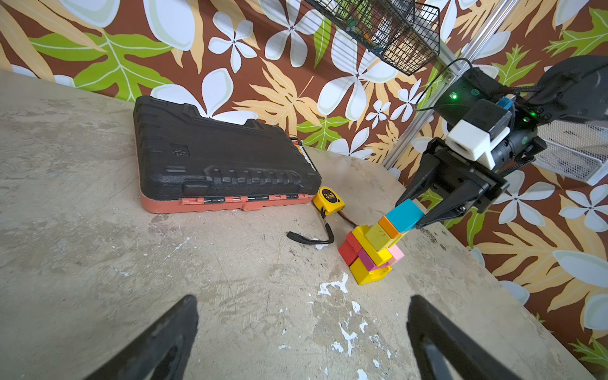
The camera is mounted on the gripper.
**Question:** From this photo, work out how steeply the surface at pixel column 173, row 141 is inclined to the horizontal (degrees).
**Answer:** 0

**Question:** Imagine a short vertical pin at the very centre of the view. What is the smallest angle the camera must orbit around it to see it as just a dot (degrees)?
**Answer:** 60

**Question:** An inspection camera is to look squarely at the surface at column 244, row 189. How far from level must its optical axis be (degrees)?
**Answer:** 12

